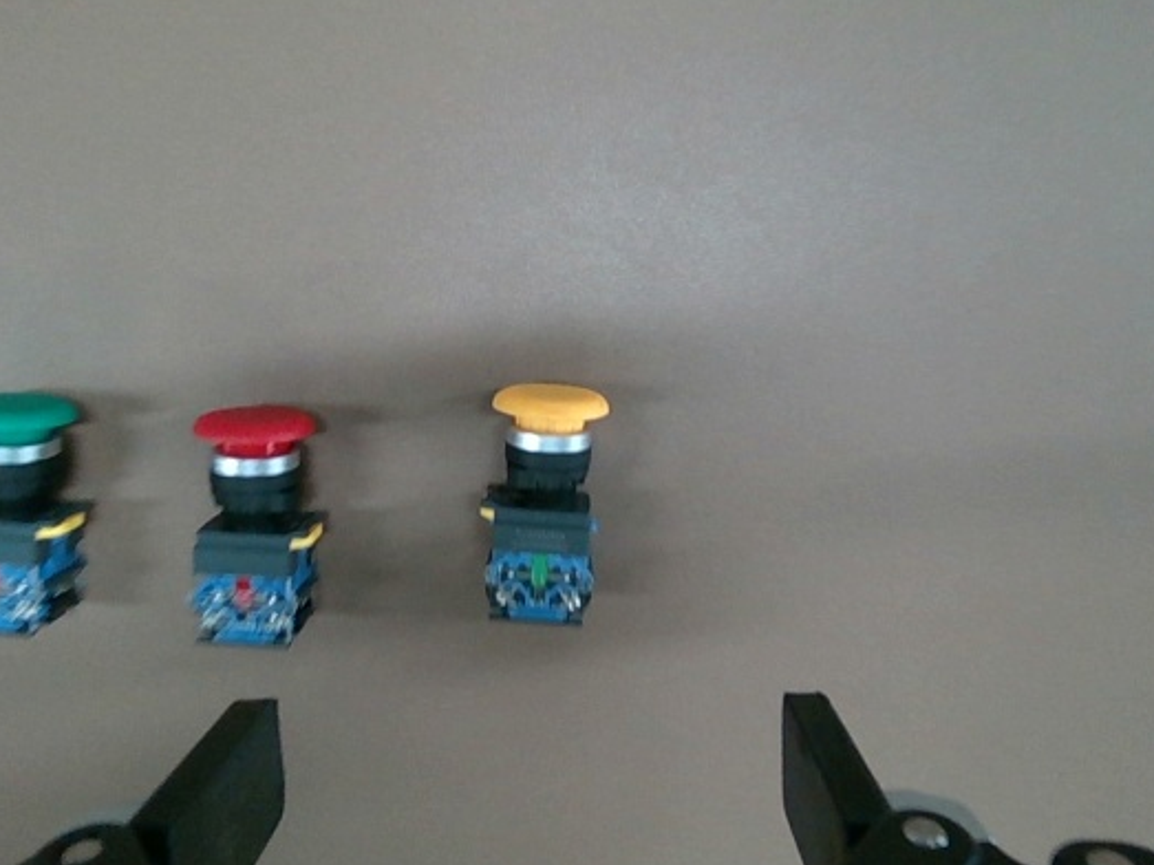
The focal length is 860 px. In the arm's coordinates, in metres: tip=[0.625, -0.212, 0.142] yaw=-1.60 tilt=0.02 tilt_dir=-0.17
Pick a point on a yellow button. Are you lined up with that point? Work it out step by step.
Yellow button: at (548, 497)
Going straight down, the gripper lands at: (551, 539)
Gap right in the image ~ -0.001 m
Gap up in the image ~ 0.013 m
Image right, in the arm's axes = (cos(yaw), sin(yaw)) = (cos(-1.60), sin(-1.60)) = (-0.029, -1.000)
Image up, in the arm's axes = (-sin(yaw), cos(yaw)) = (1.000, -0.029)
Move = gap right * image right + gap up * image up = -0.001 * (-0.029, -1.000) + 0.013 * (1.000, -0.029) = (0.013, 0.001) m
Goal = tip + move = (0.625, -0.212) + (0.013, 0.001) = (0.638, -0.211) m
Length of the move = sqrt(0.013**2 + 0.001**2) = 0.013 m
Lined up (within 0.02 m)? 0.013 < 0.02, so yes
